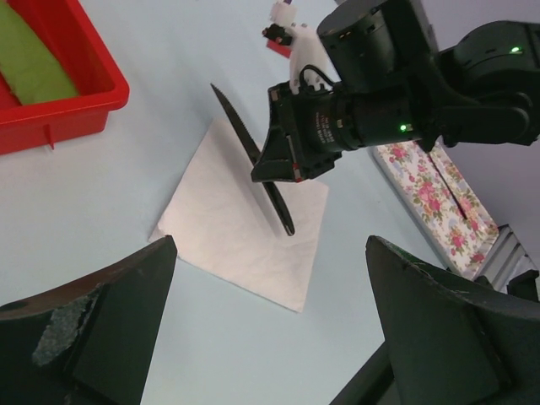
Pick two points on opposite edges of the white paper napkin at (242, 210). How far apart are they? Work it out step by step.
True size ≈ 19.9 cm
Endpoints: (182, 178), (316, 249)
Size in pixels = √((316 − 182)² + (249 − 178)²) = 152 px
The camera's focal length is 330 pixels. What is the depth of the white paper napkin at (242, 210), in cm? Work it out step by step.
Depth = focal length × true size ÷ size in pixels = 330 × 19.9 ÷ 152 = 43.2 cm
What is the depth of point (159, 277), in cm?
12.8
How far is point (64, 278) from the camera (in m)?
0.30
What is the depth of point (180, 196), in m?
0.39
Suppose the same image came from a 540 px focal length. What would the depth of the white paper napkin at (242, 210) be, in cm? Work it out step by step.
Depth = focal length × true size ÷ size in pixels = 540 × 19.9 ÷ 152 = 70.7 cm
